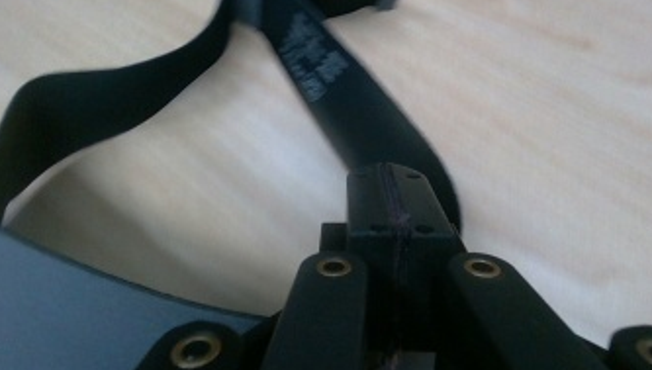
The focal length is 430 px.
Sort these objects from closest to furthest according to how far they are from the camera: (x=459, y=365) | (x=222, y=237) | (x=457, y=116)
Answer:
1. (x=459, y=365)
2. (x=222, y=237)
3. (x=457, y=116)

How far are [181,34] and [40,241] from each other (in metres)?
0.101

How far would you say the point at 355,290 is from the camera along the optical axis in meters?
0.066

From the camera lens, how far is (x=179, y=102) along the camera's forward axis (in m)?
0.172

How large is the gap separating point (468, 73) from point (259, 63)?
0.301 feet

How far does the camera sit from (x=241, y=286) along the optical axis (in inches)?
5.63

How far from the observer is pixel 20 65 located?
177mm

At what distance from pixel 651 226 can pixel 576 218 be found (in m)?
0.029

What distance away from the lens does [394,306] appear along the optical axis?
0.259 feet

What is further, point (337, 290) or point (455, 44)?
point (455, 44)

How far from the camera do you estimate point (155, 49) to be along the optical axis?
0.184 metres

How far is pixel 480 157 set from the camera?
0.552ft

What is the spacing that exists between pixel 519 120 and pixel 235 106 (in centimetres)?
11.8

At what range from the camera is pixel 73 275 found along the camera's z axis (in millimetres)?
96

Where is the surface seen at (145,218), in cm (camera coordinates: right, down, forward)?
(-6.3, 1.2, 15.2)

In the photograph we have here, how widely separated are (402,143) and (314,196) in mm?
37

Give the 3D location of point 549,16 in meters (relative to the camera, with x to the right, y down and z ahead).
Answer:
(0.109, -0.082, 0.202)

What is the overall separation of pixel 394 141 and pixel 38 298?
0.110 metres

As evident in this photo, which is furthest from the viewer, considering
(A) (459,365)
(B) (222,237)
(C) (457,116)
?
(C) (457,116)

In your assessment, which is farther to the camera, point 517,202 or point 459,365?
point 517,202

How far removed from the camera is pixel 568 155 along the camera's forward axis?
170 mm

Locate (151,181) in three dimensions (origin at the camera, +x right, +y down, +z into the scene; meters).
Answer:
(-0.064, -0.001, 0.158)

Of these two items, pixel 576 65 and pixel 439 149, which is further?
pixel 576 65
